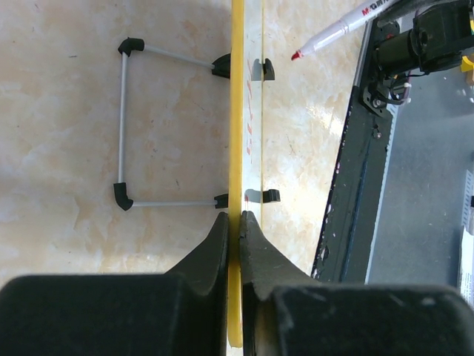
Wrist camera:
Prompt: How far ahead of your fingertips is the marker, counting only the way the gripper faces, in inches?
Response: 3.8 inches.

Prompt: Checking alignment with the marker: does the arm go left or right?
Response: Right.

